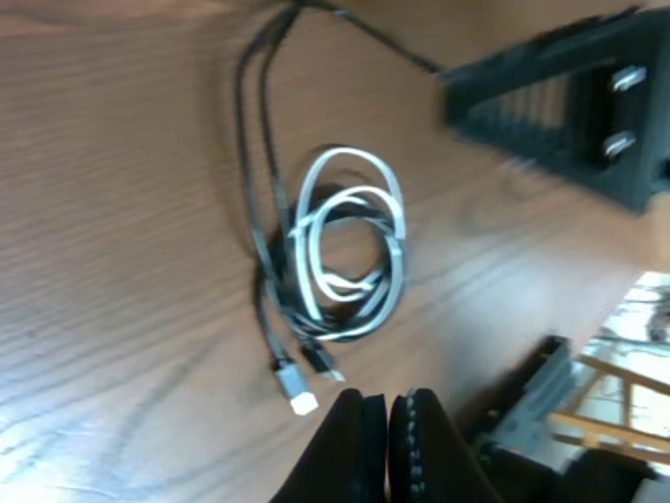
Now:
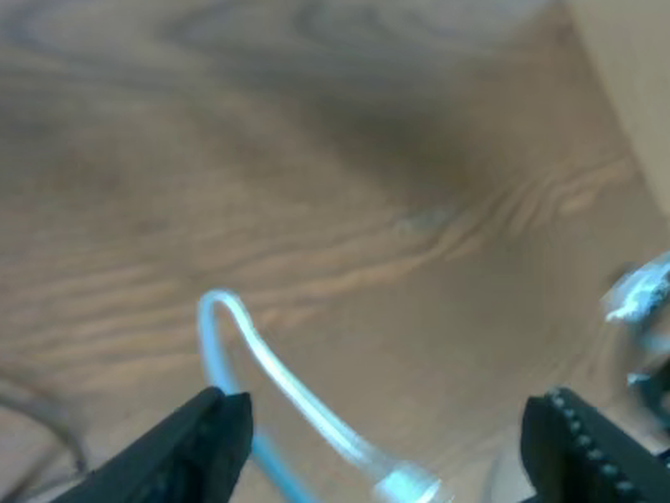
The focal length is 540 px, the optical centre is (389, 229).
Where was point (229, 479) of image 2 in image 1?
on the gripper
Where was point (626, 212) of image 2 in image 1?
out of view
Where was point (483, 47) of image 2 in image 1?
out of view
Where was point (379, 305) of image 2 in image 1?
[312, 25]
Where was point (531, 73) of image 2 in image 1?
out of view
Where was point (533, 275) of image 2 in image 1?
[493, 40]
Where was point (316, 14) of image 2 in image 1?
out of view
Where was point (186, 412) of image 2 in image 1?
on the gripper
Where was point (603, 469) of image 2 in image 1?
on the gripper
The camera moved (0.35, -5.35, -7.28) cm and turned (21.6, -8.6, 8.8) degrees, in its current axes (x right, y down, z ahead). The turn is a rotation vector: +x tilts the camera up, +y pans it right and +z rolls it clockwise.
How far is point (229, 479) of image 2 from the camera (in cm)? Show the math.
In image 1: it moves with the camera, so can't triangulate
Depth by eye ~ 9.5 cm
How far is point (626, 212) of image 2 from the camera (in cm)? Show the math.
In image 1: out of view, so can't triangulate
Depth by eye ~ 78.3 cm
